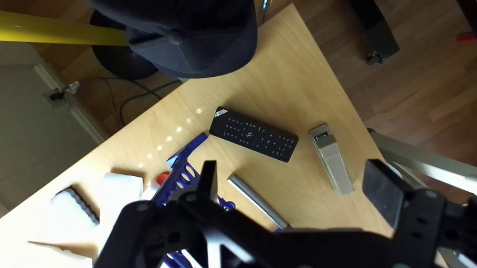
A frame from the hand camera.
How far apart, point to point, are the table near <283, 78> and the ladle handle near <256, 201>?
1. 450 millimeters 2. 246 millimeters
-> 2
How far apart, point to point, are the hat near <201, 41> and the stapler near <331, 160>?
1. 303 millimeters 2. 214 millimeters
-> 1
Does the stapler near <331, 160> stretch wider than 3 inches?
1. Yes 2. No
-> 2
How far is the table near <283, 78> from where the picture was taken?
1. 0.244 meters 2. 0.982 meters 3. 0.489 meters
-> 3
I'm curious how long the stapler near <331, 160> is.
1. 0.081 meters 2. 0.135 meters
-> 2
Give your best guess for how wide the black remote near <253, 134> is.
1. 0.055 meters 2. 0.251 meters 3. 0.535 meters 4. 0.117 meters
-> 1
